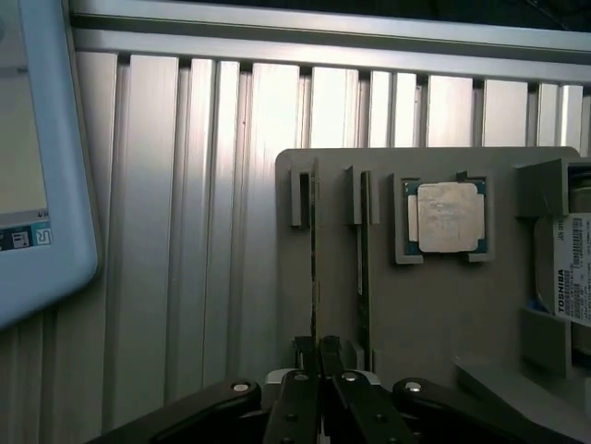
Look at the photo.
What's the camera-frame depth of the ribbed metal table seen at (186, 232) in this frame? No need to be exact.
237 mm
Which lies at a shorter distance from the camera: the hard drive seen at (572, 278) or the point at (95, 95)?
The hard drive seen at (572, 278)
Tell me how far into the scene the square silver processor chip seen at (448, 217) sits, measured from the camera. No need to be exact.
223 mm
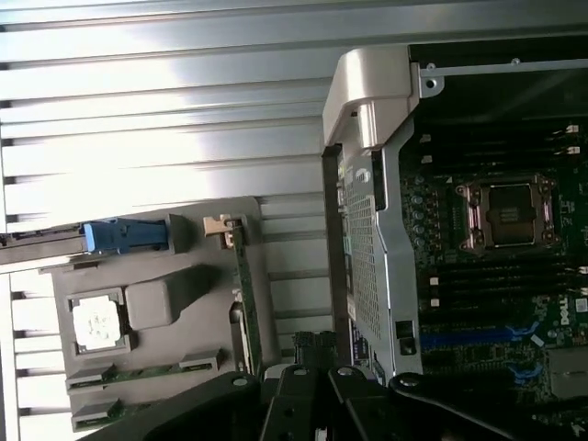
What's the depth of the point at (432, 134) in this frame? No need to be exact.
353 mm
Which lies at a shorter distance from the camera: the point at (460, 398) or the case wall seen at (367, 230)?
The point at (460, 398)
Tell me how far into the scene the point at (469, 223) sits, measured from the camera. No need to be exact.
354 mm
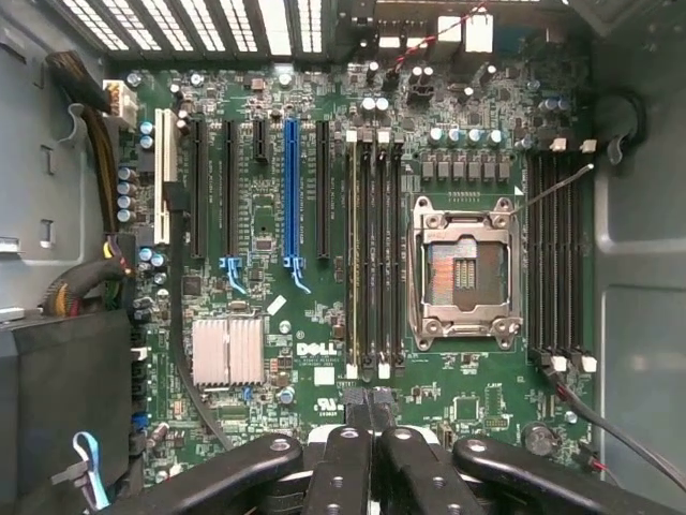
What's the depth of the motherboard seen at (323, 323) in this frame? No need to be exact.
283 mm
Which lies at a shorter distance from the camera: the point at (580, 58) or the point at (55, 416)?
The point at (55, 416)
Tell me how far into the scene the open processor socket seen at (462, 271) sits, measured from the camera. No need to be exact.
285 mm
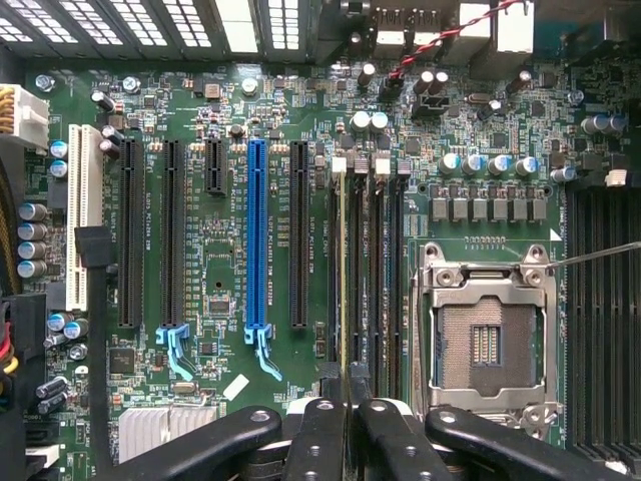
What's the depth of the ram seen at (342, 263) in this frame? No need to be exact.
194 mm
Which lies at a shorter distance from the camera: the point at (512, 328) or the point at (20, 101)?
The point at (20, 101)
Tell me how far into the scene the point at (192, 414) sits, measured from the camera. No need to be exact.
190 mm
